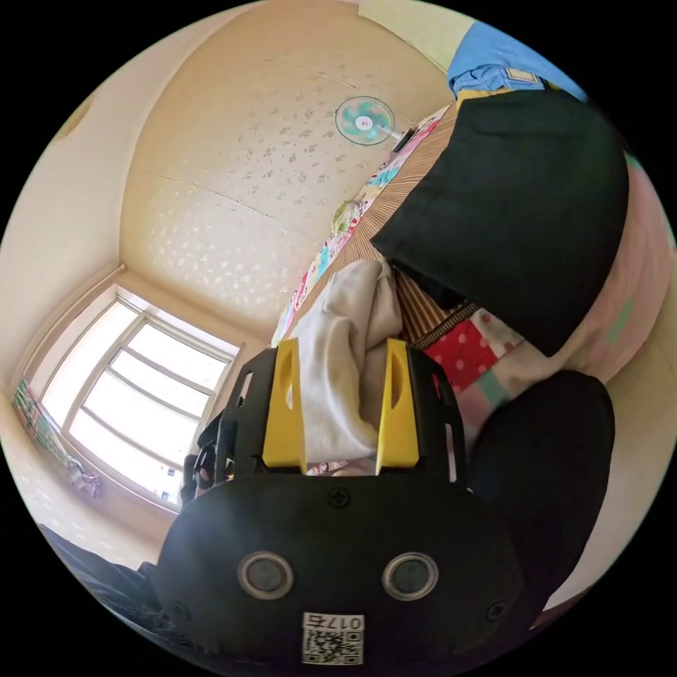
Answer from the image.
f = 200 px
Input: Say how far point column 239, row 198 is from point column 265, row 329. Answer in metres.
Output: 1.559 m or so.
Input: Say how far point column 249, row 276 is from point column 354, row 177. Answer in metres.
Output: 1.434 m or so.
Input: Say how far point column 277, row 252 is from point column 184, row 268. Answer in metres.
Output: 1.259 m or so.
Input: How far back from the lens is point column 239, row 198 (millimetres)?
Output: Approximately 1401 mm.
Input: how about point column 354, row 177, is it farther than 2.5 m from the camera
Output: No
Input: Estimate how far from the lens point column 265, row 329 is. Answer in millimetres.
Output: 2443 mm.
